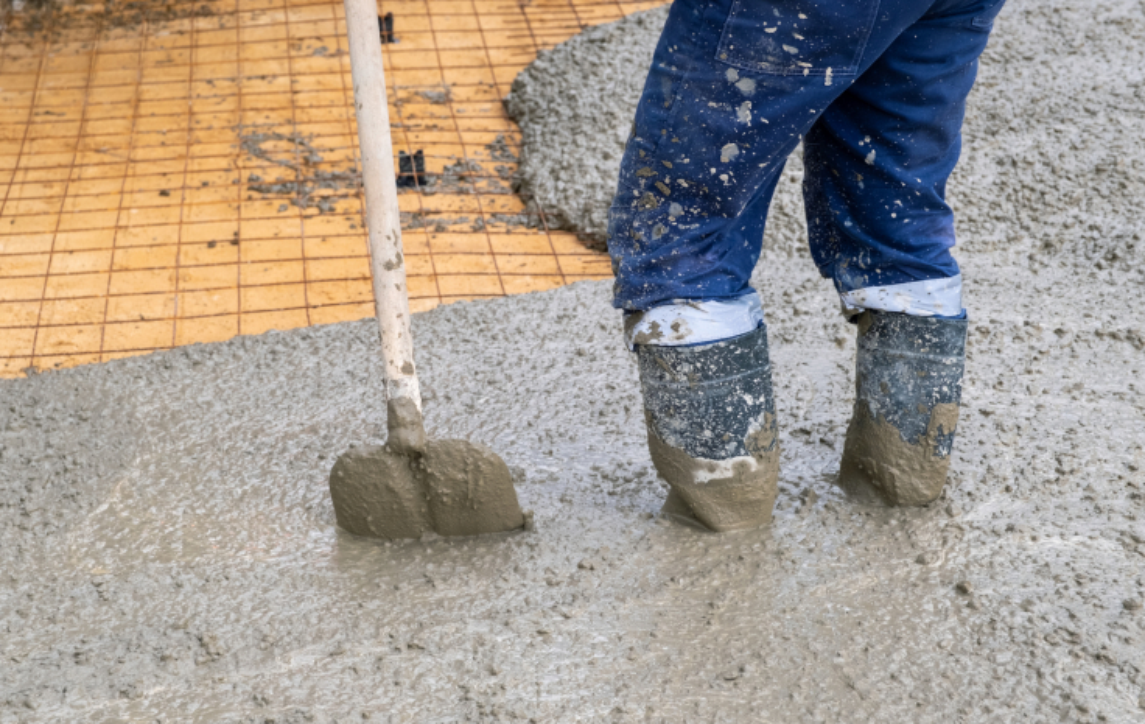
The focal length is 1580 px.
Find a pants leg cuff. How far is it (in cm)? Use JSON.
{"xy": [693, 321], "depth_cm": 187.3}
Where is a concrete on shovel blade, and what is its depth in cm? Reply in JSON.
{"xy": [423, 491], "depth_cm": 201.6}
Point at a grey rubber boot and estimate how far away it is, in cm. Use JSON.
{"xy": [713, 430], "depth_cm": 192.2}
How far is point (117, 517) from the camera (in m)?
2.133
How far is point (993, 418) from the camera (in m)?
2.230
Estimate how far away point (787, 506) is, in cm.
206.8
